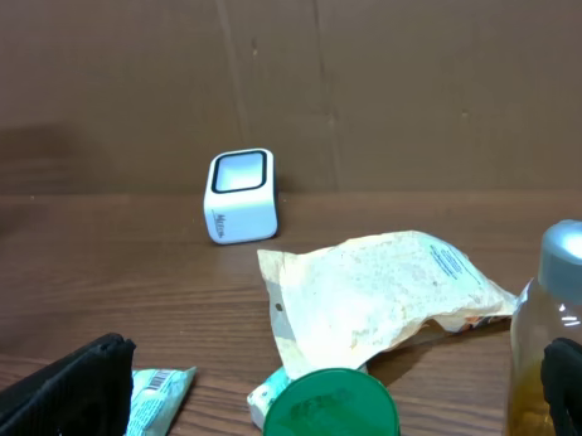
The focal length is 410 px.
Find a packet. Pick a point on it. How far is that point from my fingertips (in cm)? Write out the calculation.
Where the fingertips would meet: at (346, 357), depth ≈ 9.5 cm
Packet: at (360, 291), depth ≈ 34.0 cm
Ahead = object depth − fingertip depth = 34.0 − 9.5 = 24.5 cm
Right of the fingertips ≈ 1.1 cm
Down from the fingertips ≈ 3.5 cm
Distance = √(ahead² + right² + down²) = √(24.5² + 1.1² + 3.5²) = 24.8 cm
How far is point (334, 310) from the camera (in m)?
0.325
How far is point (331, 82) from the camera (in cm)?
58.3
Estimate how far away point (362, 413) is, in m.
0.194
